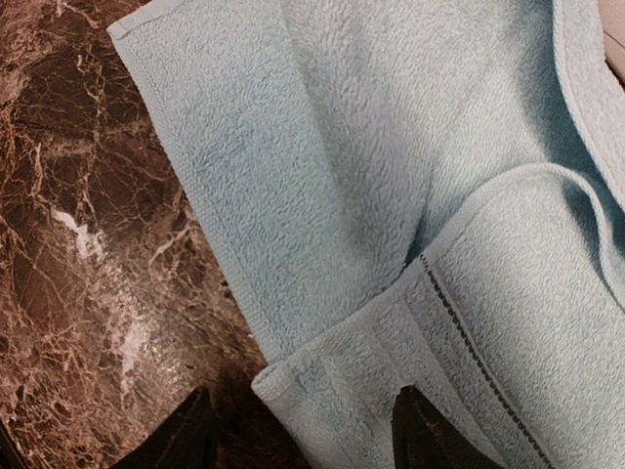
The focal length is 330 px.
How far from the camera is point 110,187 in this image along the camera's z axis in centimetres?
11.2

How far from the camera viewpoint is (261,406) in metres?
0.102

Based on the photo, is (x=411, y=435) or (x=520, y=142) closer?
(x=411, y=435)

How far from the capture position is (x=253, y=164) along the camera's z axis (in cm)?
11.8

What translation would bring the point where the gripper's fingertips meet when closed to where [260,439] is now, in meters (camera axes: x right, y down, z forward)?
(-0.015, 0.018, 0.006)

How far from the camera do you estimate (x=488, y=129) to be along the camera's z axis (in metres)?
0.115

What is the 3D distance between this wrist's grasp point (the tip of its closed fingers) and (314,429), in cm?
1.7

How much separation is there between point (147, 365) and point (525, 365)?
133 mm

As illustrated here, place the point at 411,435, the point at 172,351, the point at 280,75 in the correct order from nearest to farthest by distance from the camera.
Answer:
1. the point at 411,435
2. the point at 172,351
3. the point at 280,75

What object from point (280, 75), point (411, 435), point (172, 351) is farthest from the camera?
point (280, 75)

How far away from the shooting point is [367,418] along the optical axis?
10.3 cm

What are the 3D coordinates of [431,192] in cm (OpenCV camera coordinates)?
(4.6, -1.5, 11.5)

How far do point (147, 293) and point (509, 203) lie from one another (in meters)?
0.135

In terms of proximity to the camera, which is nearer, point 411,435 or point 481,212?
point 411,435

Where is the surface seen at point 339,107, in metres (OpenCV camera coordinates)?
(0.013, -0.047, 0.118)

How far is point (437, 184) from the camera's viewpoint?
0.116 metres

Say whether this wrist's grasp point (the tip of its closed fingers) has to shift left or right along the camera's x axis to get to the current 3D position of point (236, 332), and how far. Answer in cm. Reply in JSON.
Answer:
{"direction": "left", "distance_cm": 2.2}

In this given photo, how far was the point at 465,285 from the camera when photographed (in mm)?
105

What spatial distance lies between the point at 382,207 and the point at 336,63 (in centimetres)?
6.0

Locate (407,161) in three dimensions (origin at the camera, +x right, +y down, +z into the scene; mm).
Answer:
(37, -26, 114)

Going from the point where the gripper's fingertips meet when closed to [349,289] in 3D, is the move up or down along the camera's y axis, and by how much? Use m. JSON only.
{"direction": "up", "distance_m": 0.034}

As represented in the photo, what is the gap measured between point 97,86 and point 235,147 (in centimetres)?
7.5

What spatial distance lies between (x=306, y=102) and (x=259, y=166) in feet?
0.102

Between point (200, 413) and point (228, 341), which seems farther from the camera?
point (228, 341)

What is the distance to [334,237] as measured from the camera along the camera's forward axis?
0.371 ft

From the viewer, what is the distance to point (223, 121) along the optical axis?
0.119 m
